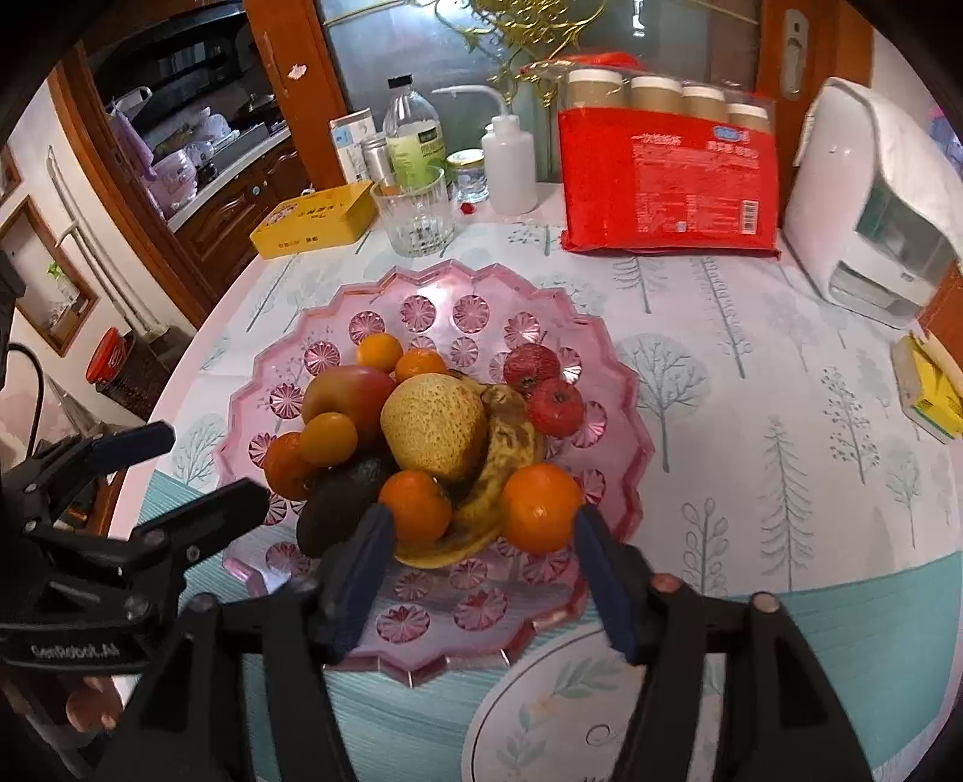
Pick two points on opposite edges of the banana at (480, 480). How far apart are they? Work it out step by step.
Actual span ≈ 11.4 cm
Opposite edges: (433, 567), (524, 402)
Apparent span = √((524 - 433)² + (567 - 402)²) = 188 px
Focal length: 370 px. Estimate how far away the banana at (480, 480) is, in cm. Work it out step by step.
Distance = focal length · actual span / apparent span = 370 · 11.4 / 188 = 22.4 cm
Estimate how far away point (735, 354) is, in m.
0.278
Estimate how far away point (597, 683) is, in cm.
17.5
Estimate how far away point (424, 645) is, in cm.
15.1
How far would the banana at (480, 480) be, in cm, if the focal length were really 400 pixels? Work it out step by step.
Distance = focal length · actual span / apparent span = 400 · 11.4 / 188 = 24.3 cm
